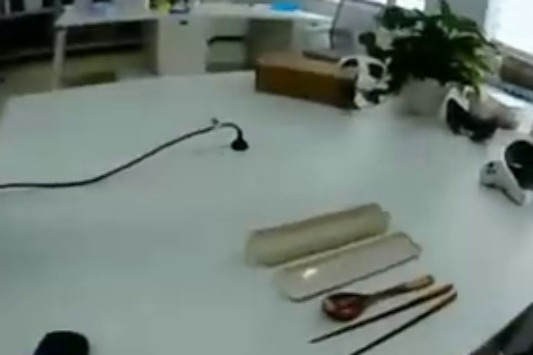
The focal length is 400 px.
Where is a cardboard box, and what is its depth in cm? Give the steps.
Position in the image: (293, 76)
Opposite edges: (258, 68), (354, 88)
Apparent size = sqrt((354 - 258)^2 + (88 - 68)^2) = 98 px
Real size: about 29.7 cm
Depth = focal length * real size / apparent size = 400 * 29.7 / 98 = 121.2 cm
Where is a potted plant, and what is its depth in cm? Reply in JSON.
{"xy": [431, 53], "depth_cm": 109.7}
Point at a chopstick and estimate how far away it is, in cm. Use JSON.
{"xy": [452, 293], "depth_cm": 51.9}
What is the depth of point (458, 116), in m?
1.128
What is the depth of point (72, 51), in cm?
458.9
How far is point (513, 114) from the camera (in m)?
1.186
